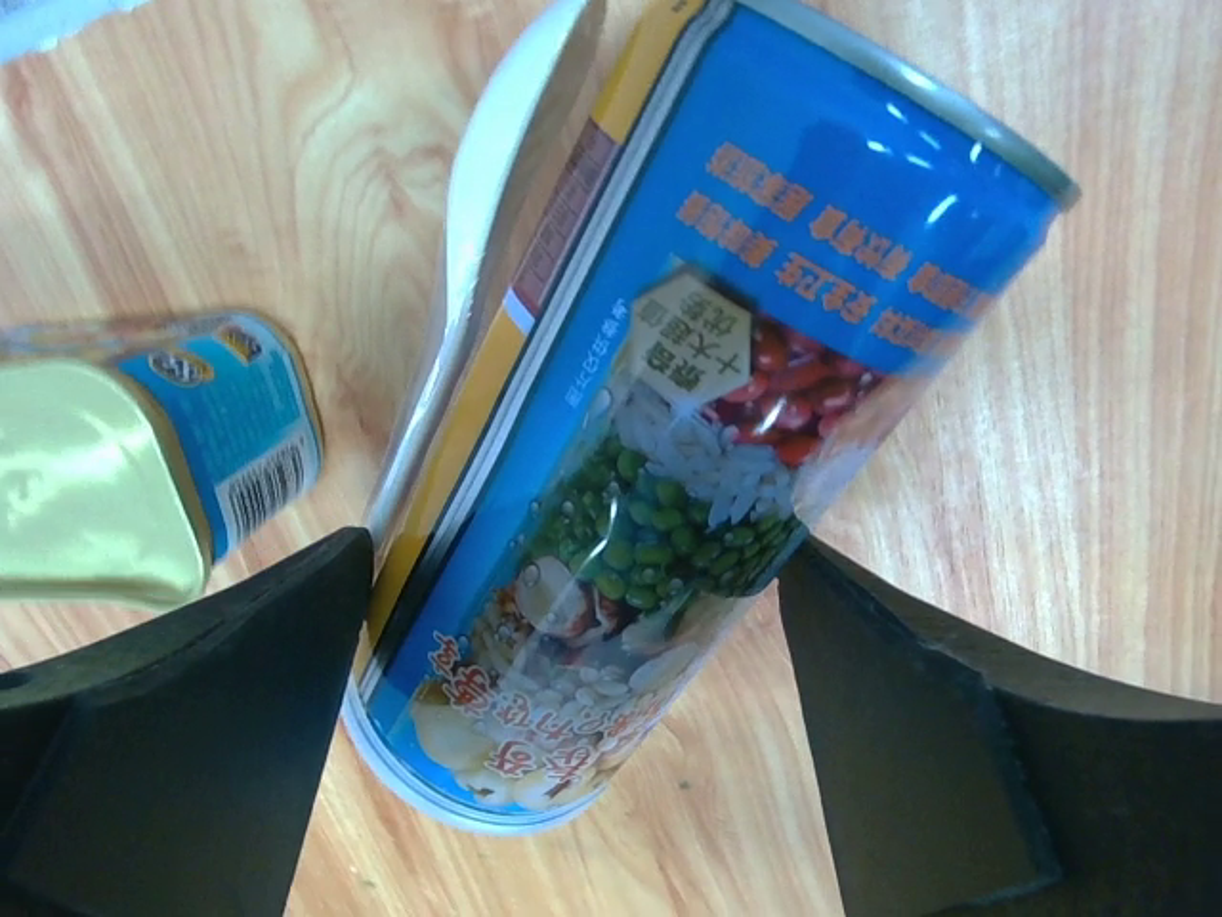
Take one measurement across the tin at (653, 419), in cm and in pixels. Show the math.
Actual span ~ 5.3 cm
Edge pixels: (506, 301), (801, 538)
Span in pixels = sqrt((801 - 506)**2 + (538 - 301)**2) = 378 px
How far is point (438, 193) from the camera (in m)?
0.16
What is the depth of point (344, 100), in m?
0.15
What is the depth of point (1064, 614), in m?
0.17
